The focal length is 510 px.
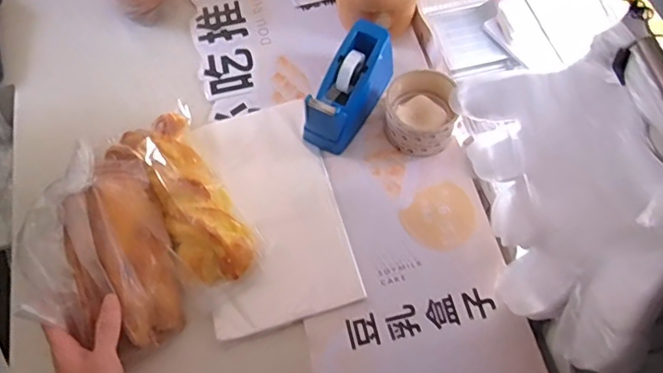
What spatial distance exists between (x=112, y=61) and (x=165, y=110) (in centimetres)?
12.4

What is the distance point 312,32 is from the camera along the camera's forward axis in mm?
664

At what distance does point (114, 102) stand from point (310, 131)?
0.858ft

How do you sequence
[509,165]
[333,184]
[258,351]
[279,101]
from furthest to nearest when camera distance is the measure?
[279,101], [333,184], [258,351], [509,165]

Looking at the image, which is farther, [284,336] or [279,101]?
[279,101]

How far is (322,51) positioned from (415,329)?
36.1 cm

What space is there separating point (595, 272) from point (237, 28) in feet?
1.72

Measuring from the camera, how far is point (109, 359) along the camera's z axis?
0.44 metres

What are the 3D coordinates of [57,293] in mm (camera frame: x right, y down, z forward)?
(-245, 96, 452)

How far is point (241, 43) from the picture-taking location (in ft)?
2.16

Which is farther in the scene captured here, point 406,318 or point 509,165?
point 406,318

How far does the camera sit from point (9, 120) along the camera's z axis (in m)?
0.63

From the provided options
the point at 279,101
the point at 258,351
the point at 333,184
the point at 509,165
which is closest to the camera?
the point at 509,165

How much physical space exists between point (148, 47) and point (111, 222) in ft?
0.92

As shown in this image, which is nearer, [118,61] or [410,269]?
[410,269]

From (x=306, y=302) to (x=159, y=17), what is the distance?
1.414ft

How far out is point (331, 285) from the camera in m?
0.51

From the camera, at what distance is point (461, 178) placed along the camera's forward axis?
56.6 centimetres

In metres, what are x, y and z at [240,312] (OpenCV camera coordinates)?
(-0.091, 0.127, 0.507)

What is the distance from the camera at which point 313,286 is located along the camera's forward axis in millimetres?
514

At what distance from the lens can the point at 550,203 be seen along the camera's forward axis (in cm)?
38.9

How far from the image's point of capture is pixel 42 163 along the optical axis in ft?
1.95

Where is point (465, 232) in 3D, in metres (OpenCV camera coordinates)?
(0.141, 0.048, 0.534)
